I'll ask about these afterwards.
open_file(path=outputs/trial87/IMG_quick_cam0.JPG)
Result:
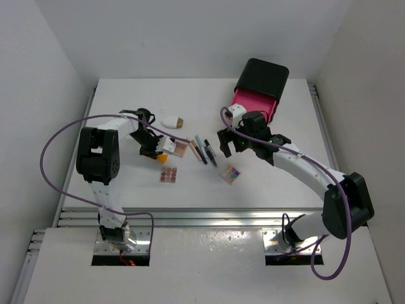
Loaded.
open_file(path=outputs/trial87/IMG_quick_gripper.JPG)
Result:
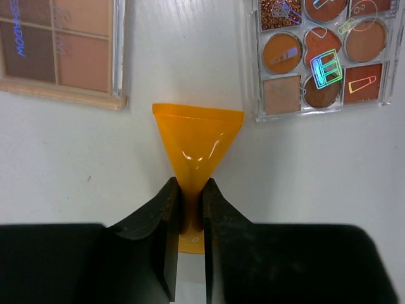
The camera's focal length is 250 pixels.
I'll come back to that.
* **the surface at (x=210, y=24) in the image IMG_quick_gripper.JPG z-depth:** 12.0 centimeters
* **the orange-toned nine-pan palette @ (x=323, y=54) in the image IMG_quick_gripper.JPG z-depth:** 12.4 centimeters
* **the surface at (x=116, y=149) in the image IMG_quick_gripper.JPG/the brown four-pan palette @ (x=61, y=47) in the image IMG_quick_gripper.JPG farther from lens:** the surface at (x=116, y=149) in the image IMG_quick_gripper.JPG
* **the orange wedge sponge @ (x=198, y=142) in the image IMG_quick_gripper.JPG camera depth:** 12.2 centimeters
